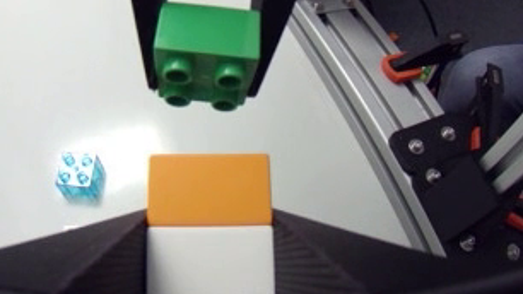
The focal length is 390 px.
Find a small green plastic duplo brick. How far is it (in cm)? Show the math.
Location: (205, 52)
Edge pixels: (154, 51), (257, 62)
Apparent span = √((257 - 154)² + (62 - 51)²) = 104 px
True span ≈ 3.0 cm
Depth = focal length × true span / apparent span = 390 × 3.0 / 104 = 11.2 cm
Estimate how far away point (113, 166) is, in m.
0.328
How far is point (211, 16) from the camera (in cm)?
11.6
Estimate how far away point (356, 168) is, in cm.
32.3
